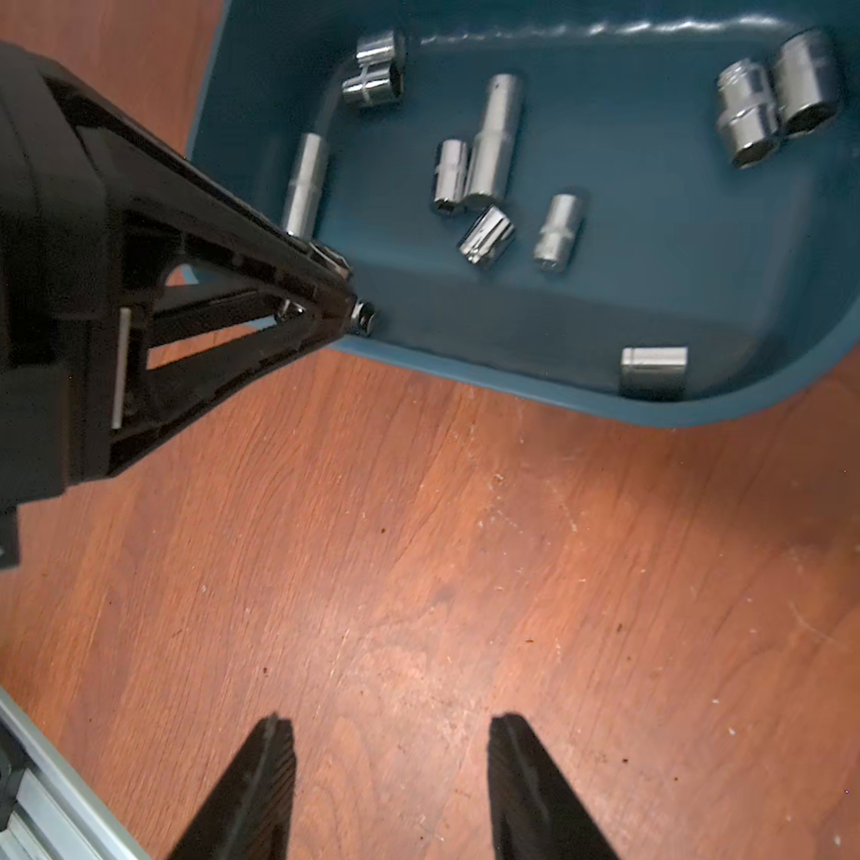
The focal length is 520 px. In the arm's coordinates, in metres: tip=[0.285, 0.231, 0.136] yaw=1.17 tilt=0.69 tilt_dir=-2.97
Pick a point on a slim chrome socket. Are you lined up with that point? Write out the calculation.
Slim chrome socket: pixel (492, 148)
Where the gripper would land if lowered straight down: (530, 621)
Gap right in the image ≈ -0.008 m
Gap up in the image ≈ 0.180 m
Image right, in the arm's axes = (cos(yaw), sin(yaw)) = (cos(1.17), sin(1.17)) = (0.390, 0.921)
Image up, in the arm's axes = (-sin(yaw), cos(yaw)) = (-0.921, 0.390)
Move = gap right × image right + gap up × image up = -0.008 × (0.390, 0.921) + 0.180 × (-0.921, 0.390) = (-0.169, 0.063) m
Goal = tip + move = (0.285, 0.231) + (-0.169, 0.063) = (0.116, 0.294) m
Length of the move = √((-0.169)² + 0.063²) = 0.180 m
Lined up (within 0.02 m)? 0.180 ≥ 0.02, so no
